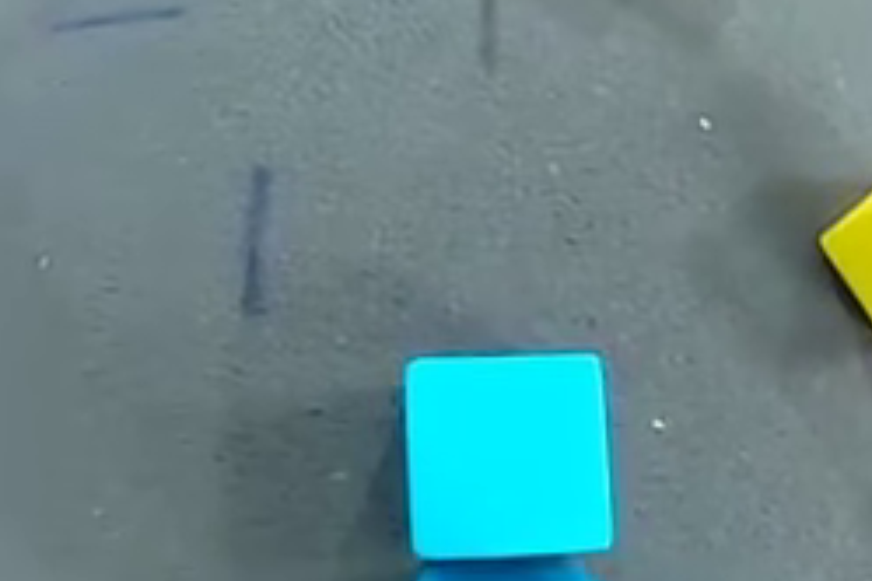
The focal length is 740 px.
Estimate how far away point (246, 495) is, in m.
0.133
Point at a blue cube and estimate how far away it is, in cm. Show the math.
Position in the image: (499, 428)
Opposite edges: (502, 357), (513, 556)
Span in the image = sqrt((513 - 502)**2 + (556 - 357)**2) = 199 px
Real span ~ 3.0 cm
Distance from the camera = focal length * real span / span in the image = 740 * 3.0 / 199 = 11.2 cm
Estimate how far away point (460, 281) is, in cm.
14.1
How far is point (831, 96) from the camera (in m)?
0.155
